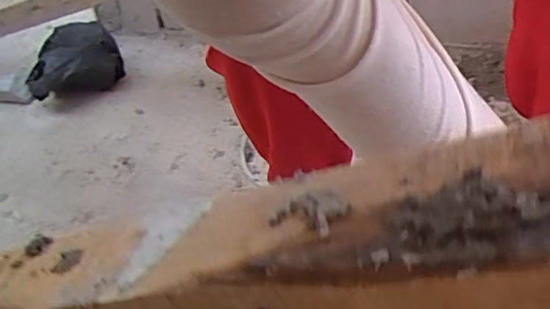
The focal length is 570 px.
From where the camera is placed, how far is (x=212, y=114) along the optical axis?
45.54 inches

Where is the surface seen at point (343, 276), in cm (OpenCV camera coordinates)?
(1.6, 2.9, 13.5)

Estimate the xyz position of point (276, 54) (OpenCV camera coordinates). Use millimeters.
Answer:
(1, -55, 313)

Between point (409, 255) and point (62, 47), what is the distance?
1208 millimetres

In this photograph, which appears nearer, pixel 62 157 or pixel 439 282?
pixel 439 282

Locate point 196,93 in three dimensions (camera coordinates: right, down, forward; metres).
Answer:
(-0.164, -0.127, 1.203)

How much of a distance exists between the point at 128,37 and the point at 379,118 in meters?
1.11

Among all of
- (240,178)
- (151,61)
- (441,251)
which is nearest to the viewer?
(441,251)

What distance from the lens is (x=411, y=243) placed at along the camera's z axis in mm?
130

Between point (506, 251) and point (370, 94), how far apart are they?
0.22 m

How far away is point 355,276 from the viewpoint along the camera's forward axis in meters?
0.13

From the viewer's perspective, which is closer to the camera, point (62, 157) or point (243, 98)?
point (243, 98)

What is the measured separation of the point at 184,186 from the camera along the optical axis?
3.300 feet

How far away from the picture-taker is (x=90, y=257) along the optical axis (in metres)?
0.19

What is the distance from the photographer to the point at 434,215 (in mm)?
130

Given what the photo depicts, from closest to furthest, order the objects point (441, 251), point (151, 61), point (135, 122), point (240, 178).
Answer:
point (441, 251) → point (240, 178) → point (135, 122) → point (151, 61)

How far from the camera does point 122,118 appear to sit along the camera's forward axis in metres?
1.16

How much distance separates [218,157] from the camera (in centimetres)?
107.1

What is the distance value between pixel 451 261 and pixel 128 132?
1.06 metres

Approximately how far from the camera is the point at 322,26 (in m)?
0.31

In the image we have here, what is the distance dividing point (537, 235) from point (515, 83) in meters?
0.44

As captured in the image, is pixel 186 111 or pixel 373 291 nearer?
pixel 373 291

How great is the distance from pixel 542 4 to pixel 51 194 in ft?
2.82
